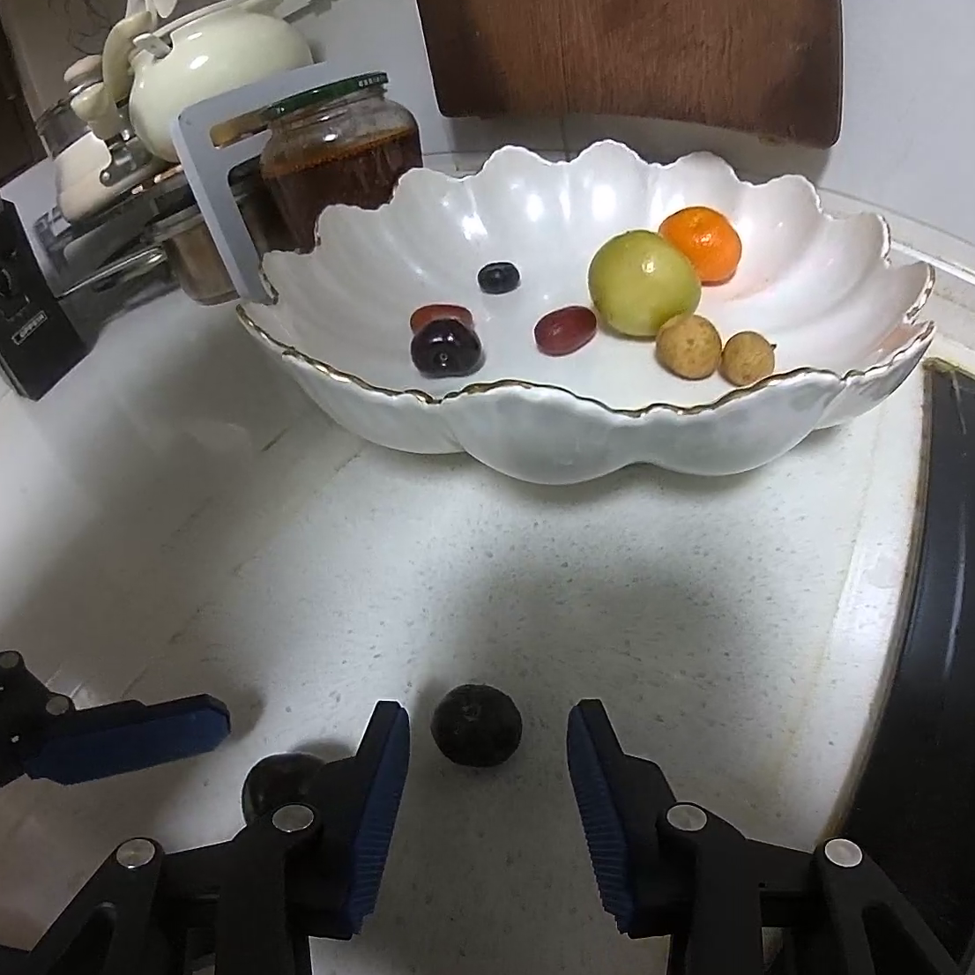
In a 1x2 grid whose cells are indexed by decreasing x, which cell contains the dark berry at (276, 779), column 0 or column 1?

column 1

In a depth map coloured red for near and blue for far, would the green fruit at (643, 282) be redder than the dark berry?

no

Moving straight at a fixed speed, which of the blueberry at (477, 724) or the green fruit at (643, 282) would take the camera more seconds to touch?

the green fruit

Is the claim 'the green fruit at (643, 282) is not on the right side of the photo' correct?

no

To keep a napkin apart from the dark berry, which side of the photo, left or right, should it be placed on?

right

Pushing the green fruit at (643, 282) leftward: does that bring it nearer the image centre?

yes

